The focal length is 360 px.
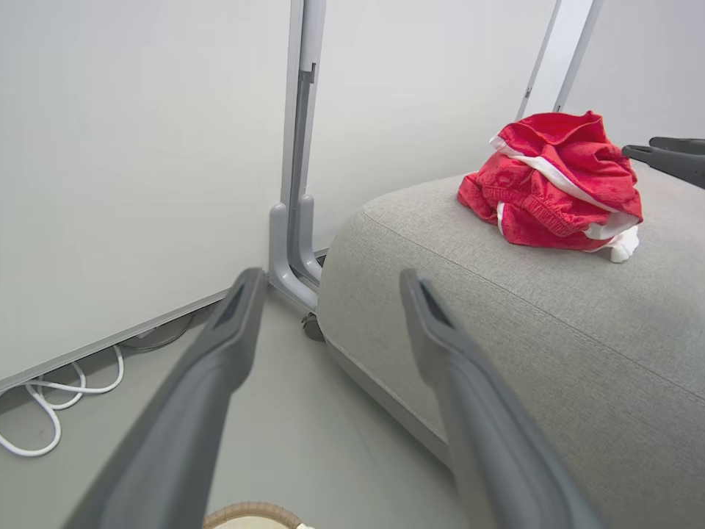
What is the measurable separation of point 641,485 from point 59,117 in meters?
0.692

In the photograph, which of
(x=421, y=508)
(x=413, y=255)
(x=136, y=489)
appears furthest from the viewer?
(x=421, y=508)

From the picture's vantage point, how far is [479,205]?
1.541ft

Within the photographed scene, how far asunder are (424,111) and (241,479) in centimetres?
88.3

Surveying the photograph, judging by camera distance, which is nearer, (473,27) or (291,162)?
(291,162)

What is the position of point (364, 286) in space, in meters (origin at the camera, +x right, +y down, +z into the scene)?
(0.016, 0.029, 0.489)

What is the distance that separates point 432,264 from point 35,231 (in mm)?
491

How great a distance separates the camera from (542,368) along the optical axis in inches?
13.61

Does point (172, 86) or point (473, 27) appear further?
point (473, 27)

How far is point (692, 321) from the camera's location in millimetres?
331

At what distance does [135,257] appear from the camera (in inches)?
21.14

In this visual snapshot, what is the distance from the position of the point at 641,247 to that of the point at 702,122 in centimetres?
91.0

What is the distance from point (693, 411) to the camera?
0.282 metres

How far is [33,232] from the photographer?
1.380ft

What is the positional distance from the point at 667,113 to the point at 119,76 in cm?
138.3

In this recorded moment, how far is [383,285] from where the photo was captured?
0.463m

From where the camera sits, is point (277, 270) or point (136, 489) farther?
point (277, 270)

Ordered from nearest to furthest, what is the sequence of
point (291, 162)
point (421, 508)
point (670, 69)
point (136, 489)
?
point (136, 489), point (421, 508), point (291, 162), point (670, 69)

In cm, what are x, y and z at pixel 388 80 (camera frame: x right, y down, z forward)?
(7.9, -40.2, 76.7)

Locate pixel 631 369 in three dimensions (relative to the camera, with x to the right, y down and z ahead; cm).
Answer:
(24.0, 9.1, 30.9)

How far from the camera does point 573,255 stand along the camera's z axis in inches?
15.92

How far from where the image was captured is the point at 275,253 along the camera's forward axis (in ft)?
2.479

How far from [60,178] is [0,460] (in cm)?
39.4
